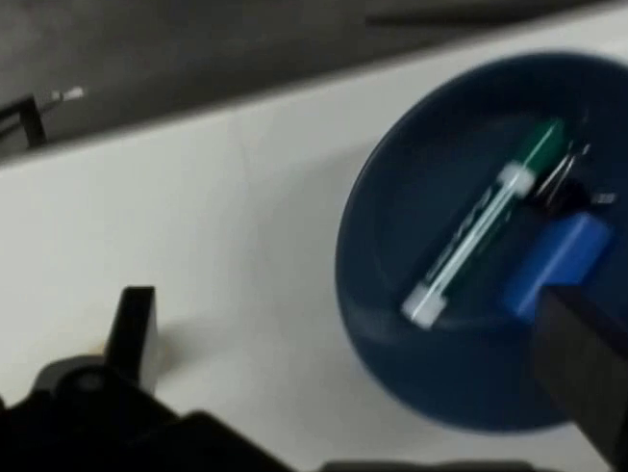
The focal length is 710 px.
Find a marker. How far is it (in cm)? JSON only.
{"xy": [542, 147], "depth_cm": 34.8}
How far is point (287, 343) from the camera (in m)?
0.39
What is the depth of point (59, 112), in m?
1.20
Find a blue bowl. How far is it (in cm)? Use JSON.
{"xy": [453, 367], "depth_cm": 36.4}
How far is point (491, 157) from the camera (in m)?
0.36
